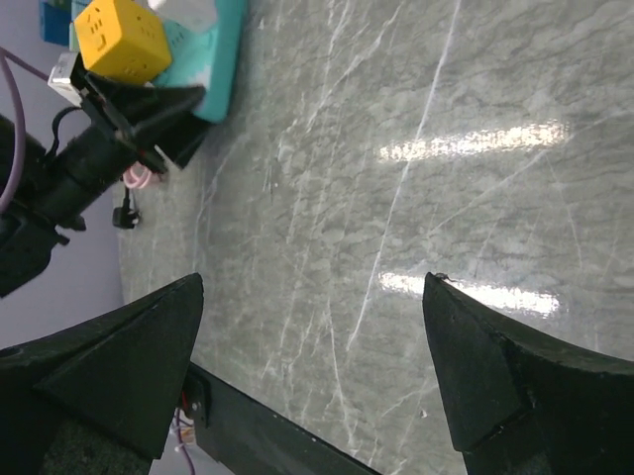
Describe the white plug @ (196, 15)'s position with the gripper's fingertips as the reference point: three values x, y, z in centimetres, camera axes x right, y down, z forward.
Answer: (-11.9, -23.2, 22.5)
